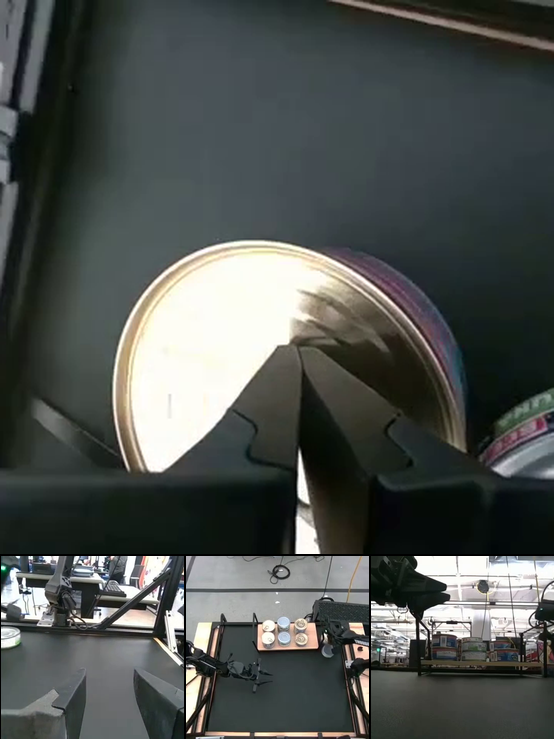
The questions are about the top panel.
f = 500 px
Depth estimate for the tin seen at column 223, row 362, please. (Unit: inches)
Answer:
5
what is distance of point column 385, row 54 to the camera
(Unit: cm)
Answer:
12
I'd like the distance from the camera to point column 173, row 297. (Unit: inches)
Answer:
5
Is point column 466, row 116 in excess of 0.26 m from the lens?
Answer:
No.
